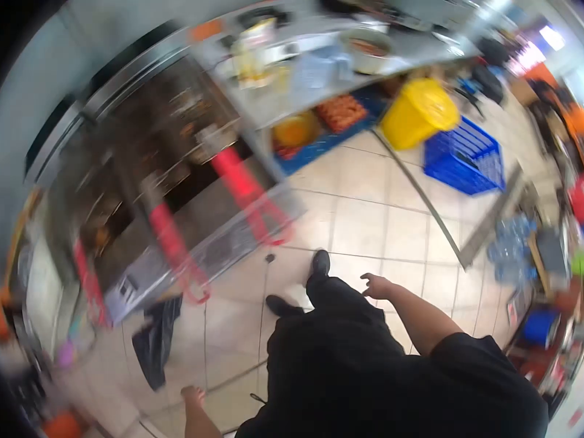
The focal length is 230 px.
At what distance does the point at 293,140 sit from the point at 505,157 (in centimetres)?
252.1

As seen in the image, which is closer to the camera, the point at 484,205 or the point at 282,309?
the point at 282,309

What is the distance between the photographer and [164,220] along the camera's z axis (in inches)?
14.63

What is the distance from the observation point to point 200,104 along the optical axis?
0.639 m

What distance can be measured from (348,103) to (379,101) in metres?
0.277

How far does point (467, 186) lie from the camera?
155.1 cm

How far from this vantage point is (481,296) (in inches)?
57.92

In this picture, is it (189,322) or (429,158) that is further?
(429,158)

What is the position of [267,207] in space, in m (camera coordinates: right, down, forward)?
(-0.069, -0.032, 0.634)

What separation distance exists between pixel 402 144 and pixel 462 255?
1.132 metres

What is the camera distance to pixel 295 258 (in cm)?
147.1

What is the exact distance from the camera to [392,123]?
4.598 ft

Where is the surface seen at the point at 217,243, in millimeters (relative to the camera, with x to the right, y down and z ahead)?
(-210, 66, 607)

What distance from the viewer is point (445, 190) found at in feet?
5.333

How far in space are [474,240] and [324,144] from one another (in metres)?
1.618

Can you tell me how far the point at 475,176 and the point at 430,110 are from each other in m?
0.804

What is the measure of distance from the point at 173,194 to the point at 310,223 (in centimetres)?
98.9

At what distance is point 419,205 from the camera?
5.059 ft

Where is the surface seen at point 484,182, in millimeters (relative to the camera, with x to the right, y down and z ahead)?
(1726, -358, 1456)

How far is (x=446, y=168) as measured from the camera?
1.553 meters
